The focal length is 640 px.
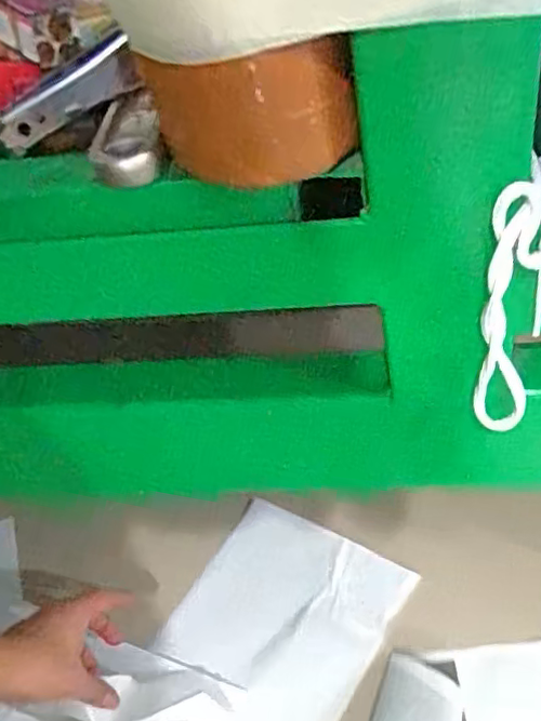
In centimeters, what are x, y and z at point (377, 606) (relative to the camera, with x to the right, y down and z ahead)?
(10.2, 24.0, 58.7)

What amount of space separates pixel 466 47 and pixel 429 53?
0.037 ft

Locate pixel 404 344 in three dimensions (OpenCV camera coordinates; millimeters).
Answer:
(61, -6, 294)

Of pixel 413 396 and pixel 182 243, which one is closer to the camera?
pixel 182 243

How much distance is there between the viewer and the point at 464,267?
0.26 m

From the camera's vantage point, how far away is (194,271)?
11.30 inches

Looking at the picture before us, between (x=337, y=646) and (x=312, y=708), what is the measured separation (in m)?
0.06

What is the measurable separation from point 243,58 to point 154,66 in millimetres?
36

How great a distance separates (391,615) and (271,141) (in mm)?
469

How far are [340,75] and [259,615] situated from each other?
0.53 metres

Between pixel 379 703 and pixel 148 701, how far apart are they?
206 millimetres

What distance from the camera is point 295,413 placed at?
0.35 metres

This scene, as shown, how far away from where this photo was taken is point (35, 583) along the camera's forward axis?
0.72 meters

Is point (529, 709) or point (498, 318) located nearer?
point (498, 318)

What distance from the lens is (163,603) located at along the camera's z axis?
2.118 feet

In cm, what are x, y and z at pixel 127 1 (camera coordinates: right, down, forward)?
(-4.0, -10.3, 22.7)

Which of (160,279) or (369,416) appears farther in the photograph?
(369,416)

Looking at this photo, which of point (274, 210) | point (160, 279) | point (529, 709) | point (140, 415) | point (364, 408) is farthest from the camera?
point (529, 709)

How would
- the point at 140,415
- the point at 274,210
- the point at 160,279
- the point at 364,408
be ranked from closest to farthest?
the point at 274,210 < the point at 160,279 < the point at 364,408 < the point at 140,415

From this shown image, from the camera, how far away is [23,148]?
0.30m

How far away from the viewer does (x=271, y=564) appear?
65.2 centimetres

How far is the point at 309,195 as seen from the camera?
255 millimetres

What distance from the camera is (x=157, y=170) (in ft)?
0.88
